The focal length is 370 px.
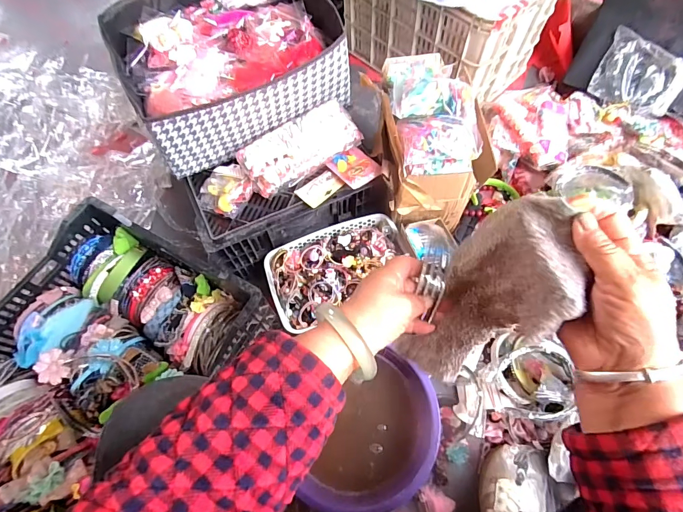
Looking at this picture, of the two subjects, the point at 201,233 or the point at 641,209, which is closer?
the point at 201,233

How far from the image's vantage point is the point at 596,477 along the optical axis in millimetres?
252

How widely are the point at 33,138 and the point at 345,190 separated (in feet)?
2.748

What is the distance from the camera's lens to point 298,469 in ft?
0.895

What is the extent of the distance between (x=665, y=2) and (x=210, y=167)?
1.259 meters

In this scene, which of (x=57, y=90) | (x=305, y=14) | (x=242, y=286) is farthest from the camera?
(x=57, y=90)

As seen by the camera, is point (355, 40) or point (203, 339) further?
point (355, 40)

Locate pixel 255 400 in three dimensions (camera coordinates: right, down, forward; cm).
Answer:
(-6.1, 10.2, 26.5)

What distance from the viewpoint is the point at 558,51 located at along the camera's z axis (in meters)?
1.115

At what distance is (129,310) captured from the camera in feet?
2.320

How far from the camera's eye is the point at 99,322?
2.253ft

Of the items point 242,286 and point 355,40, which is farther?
point 355,40

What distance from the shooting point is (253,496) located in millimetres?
249

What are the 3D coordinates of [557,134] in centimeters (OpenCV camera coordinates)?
(53.8, -30.4, 93.1)

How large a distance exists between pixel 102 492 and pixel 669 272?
1055 mm

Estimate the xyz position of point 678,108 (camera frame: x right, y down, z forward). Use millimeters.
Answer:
(927, -406, 1026)

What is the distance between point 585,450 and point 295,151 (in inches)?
24.19

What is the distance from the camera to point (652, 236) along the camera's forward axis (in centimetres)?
82.7

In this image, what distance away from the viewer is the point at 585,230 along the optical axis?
258 mm

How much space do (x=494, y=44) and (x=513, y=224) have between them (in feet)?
2.550

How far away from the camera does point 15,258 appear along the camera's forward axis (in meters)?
0.811

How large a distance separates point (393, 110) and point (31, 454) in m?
0.825

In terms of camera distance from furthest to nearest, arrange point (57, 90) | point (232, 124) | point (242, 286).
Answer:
point (57, 90), point (232, 124), point (242, 286)
